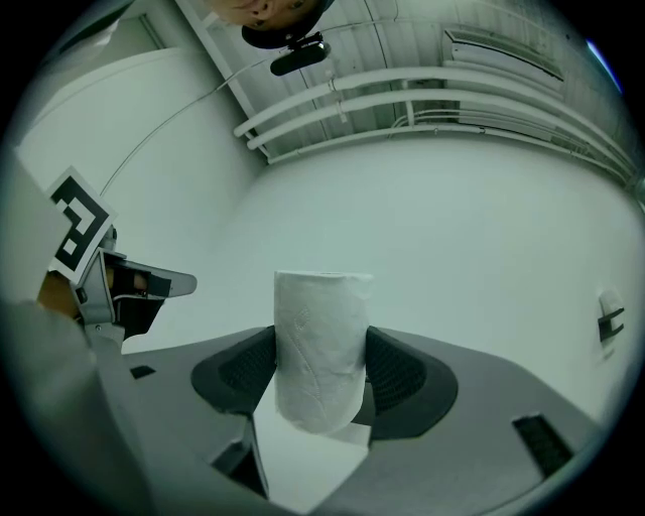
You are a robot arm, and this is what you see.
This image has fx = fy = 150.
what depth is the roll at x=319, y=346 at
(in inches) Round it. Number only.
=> 3
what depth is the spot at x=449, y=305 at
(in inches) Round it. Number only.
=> 16
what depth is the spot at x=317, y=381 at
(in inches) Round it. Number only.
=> 3
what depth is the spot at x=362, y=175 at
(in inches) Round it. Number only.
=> 36
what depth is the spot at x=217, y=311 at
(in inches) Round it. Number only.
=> 28
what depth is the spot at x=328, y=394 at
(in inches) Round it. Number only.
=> 3
